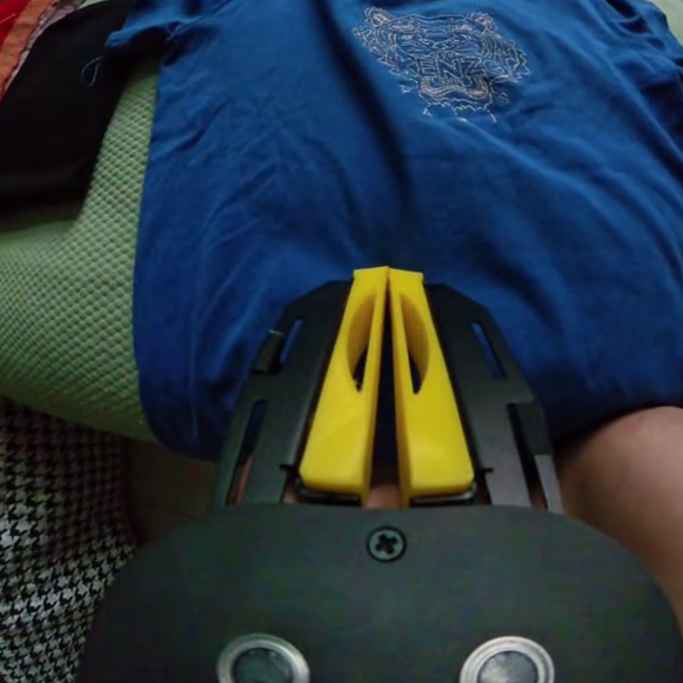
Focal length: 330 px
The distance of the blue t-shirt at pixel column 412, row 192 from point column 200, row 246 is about 12cm.
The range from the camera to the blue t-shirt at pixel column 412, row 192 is 16cm.
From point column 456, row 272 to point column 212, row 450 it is 18cm.
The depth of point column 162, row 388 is 18cm.
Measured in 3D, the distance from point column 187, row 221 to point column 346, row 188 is 10cm.
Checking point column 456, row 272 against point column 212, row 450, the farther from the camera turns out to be point column 212, row 450.
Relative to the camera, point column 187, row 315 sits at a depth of 18cm.
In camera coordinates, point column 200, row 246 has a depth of 18cm.
